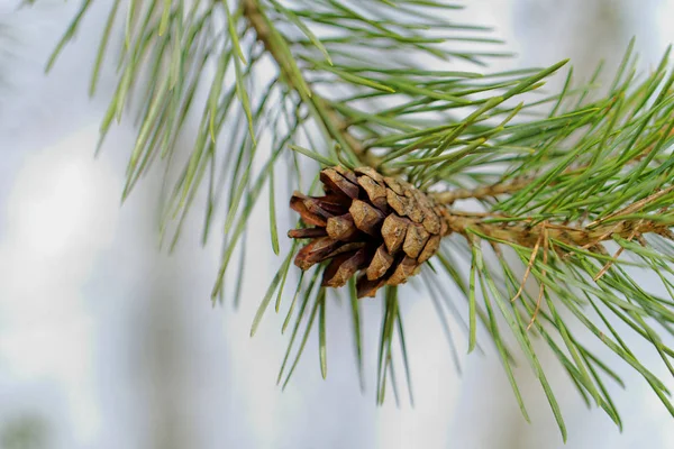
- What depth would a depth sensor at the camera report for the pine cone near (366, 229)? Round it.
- approximately 25 cm
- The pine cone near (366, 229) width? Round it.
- approximately 3 cm
